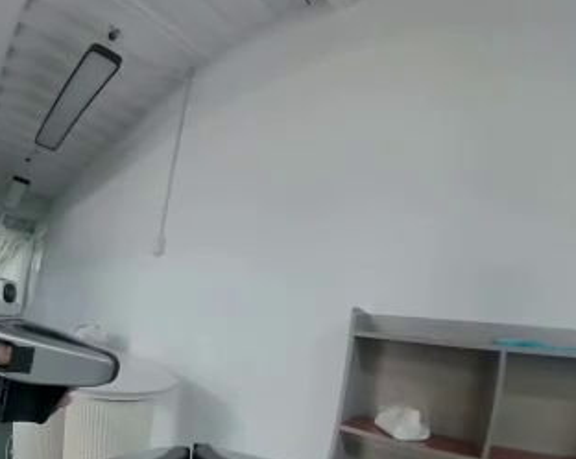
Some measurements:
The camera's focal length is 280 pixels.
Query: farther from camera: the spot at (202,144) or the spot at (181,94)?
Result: spot at (181,94)
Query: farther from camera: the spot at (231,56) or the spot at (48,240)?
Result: spot at (48,240)
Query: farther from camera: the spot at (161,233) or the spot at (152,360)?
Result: spot at (161,233)
